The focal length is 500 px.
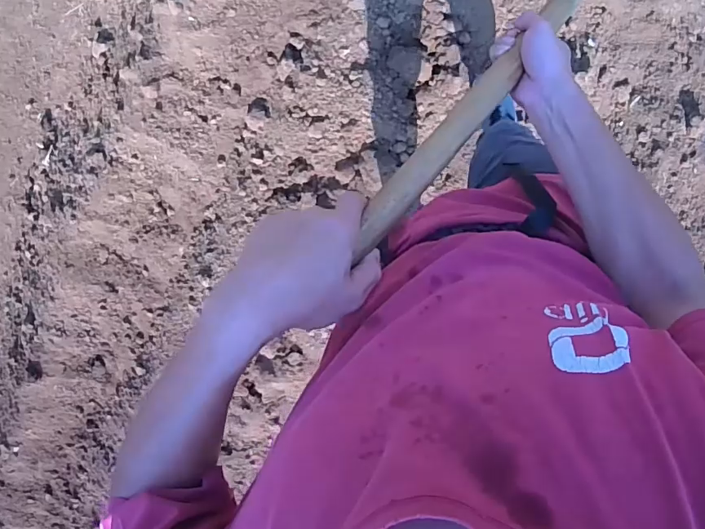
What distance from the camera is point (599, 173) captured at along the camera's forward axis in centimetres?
41.9

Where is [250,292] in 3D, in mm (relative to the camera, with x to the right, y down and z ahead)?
(-68, 19, 331)

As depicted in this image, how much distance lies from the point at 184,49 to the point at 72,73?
486mm

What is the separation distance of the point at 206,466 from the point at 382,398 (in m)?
0.188

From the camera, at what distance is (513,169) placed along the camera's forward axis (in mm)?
635

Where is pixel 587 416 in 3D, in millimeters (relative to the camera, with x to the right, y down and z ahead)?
(106, 73, 206)

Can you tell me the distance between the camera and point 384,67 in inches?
51.18

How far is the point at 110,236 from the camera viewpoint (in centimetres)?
138.2

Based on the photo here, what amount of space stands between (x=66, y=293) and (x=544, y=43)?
1.475 meters

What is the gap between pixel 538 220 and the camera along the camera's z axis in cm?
47.6

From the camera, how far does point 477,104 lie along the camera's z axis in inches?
17.57

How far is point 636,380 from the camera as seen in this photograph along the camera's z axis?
0.217m

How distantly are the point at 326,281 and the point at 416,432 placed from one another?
0.146 metres

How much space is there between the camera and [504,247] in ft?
1.353

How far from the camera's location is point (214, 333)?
333 millimetres

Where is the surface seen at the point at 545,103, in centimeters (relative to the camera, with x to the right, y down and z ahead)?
(19.3, -15.6, 45.6)
